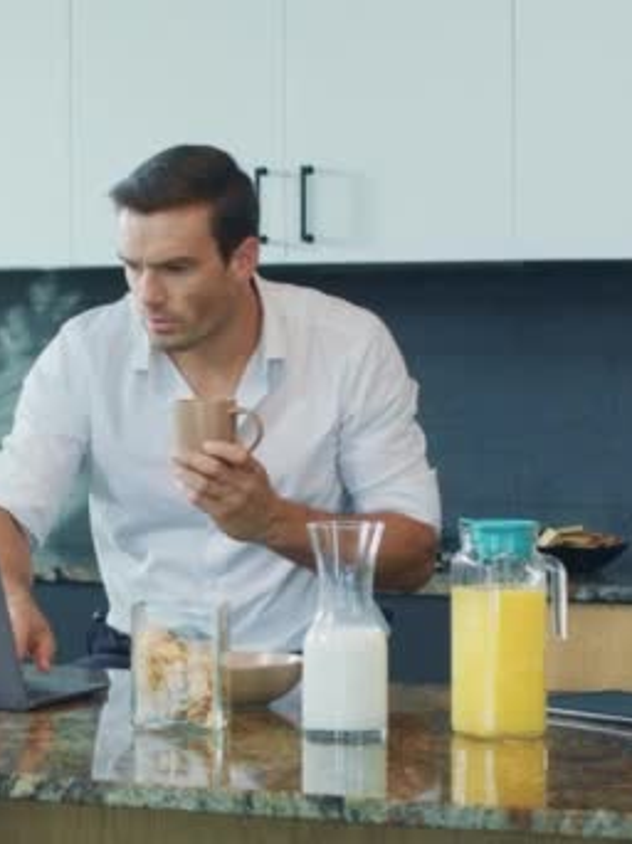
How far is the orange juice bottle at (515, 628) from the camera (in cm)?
218.0
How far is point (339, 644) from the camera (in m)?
2.127
